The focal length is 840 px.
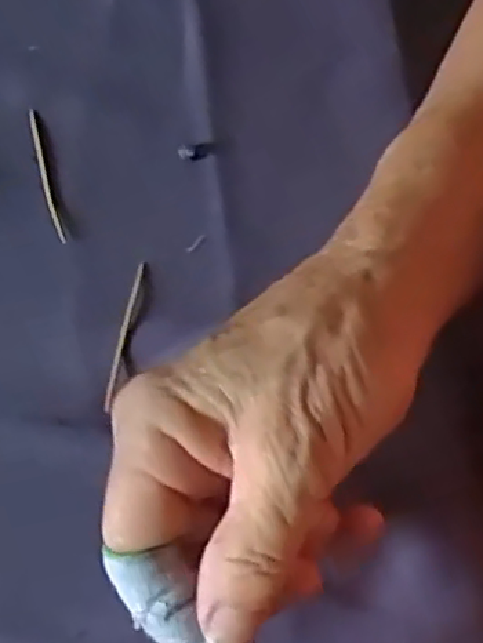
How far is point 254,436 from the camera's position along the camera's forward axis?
0.690 feet

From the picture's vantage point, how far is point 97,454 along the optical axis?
284 millimetres

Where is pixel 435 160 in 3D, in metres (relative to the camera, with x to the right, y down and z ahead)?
(0.057, -0.047, 0.251)

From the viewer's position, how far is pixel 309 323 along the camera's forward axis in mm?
217

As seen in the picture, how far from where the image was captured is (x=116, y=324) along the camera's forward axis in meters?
0.308

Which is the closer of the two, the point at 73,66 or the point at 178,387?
the point at 178,387

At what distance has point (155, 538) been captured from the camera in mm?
219

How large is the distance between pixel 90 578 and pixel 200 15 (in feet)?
0.759

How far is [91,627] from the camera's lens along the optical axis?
10.40 inches

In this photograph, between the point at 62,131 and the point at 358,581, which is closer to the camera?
the point at 358,581

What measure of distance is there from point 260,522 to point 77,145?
0.191 meters

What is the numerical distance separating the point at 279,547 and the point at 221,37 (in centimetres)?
23.1

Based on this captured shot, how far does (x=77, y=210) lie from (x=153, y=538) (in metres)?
0.151

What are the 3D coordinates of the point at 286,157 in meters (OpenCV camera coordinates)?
(0.018, -0.065, 0.344)

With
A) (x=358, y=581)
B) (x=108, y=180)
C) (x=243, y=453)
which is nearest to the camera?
(x=243, y=453)

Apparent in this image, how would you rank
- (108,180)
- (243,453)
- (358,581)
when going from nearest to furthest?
(243,453) < (358,581) < (108,180)

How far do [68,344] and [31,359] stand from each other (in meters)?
0.014

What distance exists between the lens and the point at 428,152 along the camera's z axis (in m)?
0.254

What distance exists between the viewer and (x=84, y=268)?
315mm

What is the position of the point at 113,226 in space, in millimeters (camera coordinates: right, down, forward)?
(-48, -35, 323)

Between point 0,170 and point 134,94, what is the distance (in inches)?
2.45

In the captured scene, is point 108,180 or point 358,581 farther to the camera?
point 108,180

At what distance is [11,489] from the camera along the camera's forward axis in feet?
0.922
